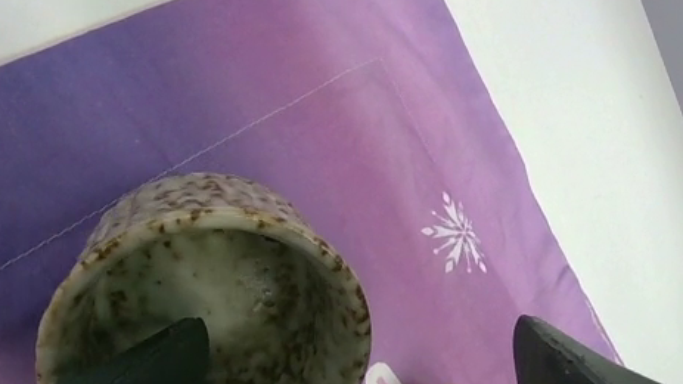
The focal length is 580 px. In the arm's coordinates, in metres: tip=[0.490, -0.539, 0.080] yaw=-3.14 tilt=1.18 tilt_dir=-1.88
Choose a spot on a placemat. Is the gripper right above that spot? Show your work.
Placemat: pixel (319, 98)
Spot straight below the gripper: (279, 341)
Gap right in the image ≈ 0.009 m
Gap up in the image ≈ 0.084 m
Image right, in the arm's axes = (cos(yaw), sin(yaw)) = (cos(-3.14), sin(-3.14)) = (-1.000, -0.002)
Image up, in the arm's axes = (-sin(yaw), cos(yaw)) = (0.002, -1.000)
Move = gap right * image right + gap up * image up = 0.009 * (-1.000, -0.002) + 0.084 * (0.002, -1.000) = (-0.009, -0.084) m
Goal = tip + move = (0.490, -0.539) + (-0.009, -0.084) = (0.481, -0.623) m
Distance to move = sqrt((-0.009)^2 + (-0.084)^2) = 0.084 m
Lined up (within 0.02 m)? 0.084 >= 0.02, so no
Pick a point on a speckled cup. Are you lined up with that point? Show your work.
Speckled cup: pixel (207, 311)
Spot straight below the gripper: (279, 341)
Gap right in the image ≈ -0.031 m
Gap up in the image ≈ 0.006 m
Image right, in the arm's axes = (cos(yaw), sin(yaw)) = (cos(-3.14), sin(-3.14)) = (-1.000, -0.002)
Image up, in the arm's axes = (-sin(yaw), cos(yaw)) = (0.002, -1.000)
Move = gap right * image right + gap up * image up = -0.031 * (-1.000, -0.002) + 0.006 * (0.002, -1.000) = (0.031, -0.006) m
Goal = tip + move = (0.490, -0.539) + (0.031, -0.006) = (0.521, -0.545) m
Distance to move = sqrt(0.031^2 + (-0.006)^2) = 0.032 m
Lined up (within 0.02 m)? 0.032 >= 0.02, so no
